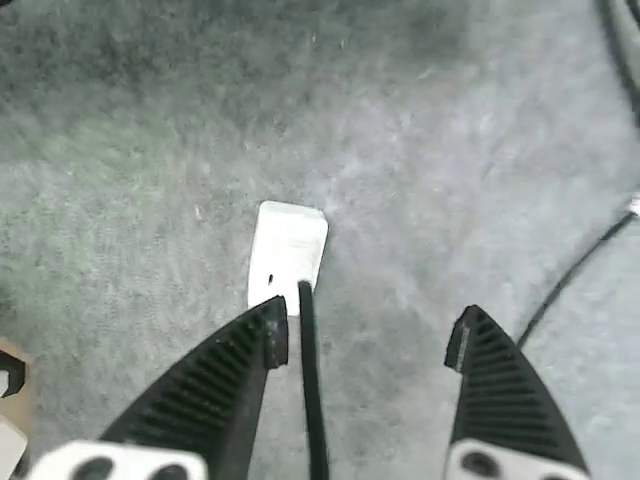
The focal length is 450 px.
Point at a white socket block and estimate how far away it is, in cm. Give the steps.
Position in the image: (290, 239)
Opposite edges: (252, 252), (319, 265)
Apparent size = √((319 − 252)² + (265 − 252)²) = 68 px
Physical size ≈ 3.2 cm
Depth = focal length × physical size ÷ apparent size = 450 × 3.2 ÷ 68 = 21.2 cm
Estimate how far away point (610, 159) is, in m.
0.231
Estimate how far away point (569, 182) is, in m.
0.232
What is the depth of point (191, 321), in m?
0.223
